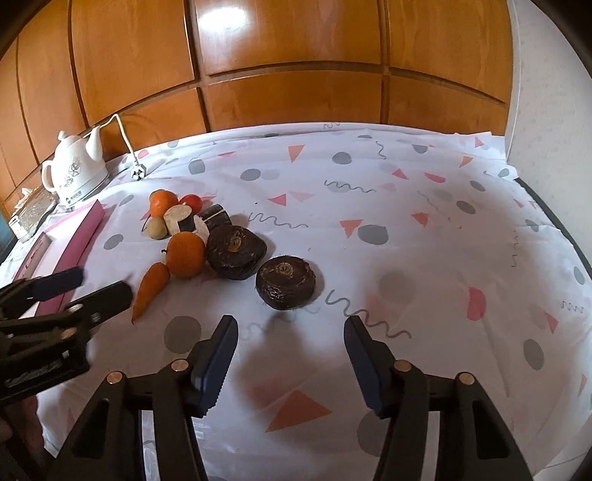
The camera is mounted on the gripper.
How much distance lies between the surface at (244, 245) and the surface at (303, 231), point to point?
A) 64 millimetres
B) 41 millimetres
A) 64 millimetres
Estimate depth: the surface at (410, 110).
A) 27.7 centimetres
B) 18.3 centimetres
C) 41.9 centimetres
C) 41.9 centimetres
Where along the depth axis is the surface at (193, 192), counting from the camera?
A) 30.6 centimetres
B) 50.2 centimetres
A) 30.6 centimetres
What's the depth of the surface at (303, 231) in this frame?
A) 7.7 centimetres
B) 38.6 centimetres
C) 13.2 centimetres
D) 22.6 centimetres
D) 22.6 centimetres
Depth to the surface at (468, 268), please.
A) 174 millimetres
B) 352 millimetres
A) 174 millimetres
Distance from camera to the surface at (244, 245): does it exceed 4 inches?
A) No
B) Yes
B) Yes
